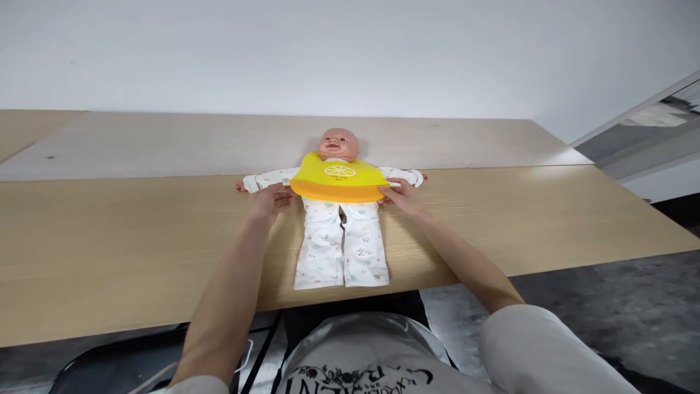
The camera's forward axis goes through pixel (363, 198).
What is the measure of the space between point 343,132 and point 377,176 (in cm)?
18.4

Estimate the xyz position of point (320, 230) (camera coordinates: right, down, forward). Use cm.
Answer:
(-8.6, 8.6, 34.3)

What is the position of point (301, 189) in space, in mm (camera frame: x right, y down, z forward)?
(-127, -21, 350)

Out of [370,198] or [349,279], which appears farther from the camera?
[370,198]

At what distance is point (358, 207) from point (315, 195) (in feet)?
0.308

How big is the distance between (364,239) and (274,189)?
0.728 feet

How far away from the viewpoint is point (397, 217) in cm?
43.3

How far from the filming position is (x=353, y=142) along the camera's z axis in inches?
17.97

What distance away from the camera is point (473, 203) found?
0.458 m

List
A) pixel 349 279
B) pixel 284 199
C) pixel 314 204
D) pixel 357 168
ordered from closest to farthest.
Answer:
pixel 349 279 → pixel 314 204 → pixel 284 199 → pixel 357 168

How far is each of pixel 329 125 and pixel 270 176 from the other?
0.383 metres

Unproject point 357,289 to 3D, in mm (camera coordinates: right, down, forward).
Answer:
(-10, 229, 322)

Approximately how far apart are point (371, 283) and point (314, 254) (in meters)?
0.122

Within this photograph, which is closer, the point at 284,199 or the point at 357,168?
the point at 284,199

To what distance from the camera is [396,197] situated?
1.188ft

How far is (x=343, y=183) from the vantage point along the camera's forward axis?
378 millimetres

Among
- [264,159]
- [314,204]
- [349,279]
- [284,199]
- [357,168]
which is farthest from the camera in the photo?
[264,159]

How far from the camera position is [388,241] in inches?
15.35

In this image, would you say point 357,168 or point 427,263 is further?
point 357,168

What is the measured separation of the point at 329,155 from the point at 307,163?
7.2cm

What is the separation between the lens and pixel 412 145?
0.613 m

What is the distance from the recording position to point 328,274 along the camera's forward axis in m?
0.317

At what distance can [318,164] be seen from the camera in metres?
0.439
